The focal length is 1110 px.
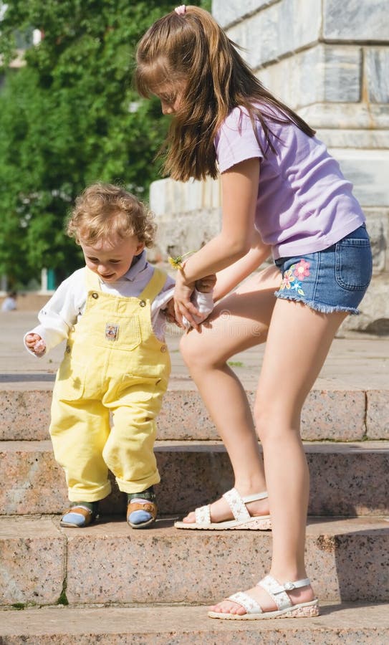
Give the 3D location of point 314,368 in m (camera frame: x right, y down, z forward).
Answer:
(0.36, 0.14, 3.33)

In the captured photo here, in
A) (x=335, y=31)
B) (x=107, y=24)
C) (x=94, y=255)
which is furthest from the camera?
(x=107, y=24)

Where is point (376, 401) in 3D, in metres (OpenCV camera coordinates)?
(0.74, 0.32, 4.51)

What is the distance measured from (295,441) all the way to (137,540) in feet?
2.19

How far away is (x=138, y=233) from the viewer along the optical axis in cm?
388

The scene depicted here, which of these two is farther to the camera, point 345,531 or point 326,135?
point 326,135

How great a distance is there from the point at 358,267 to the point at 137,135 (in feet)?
64.6

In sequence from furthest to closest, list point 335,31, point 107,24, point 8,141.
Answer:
1. point 8,141
2. point 107,24
3. point 335,31

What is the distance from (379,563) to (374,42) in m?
4.76

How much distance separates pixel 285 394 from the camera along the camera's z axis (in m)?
3.30

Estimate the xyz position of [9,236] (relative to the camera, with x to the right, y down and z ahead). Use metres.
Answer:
(-5.24, -2.45, 31.56)

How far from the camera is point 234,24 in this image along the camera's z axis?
29.7 feet

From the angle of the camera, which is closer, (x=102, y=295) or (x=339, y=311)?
(x=339, y=311)

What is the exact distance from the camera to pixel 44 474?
3986mm

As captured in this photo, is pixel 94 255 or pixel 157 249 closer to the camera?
pixel 94 255

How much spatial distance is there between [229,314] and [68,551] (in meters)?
0.93

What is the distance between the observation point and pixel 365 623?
3326 millimetres

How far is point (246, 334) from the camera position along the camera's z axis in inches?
140

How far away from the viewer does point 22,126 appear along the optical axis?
3098cm

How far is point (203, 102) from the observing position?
3252 mm

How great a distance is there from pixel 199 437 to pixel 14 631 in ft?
4.77

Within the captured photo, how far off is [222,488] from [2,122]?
2867 centimetres

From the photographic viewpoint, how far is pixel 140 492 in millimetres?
3865
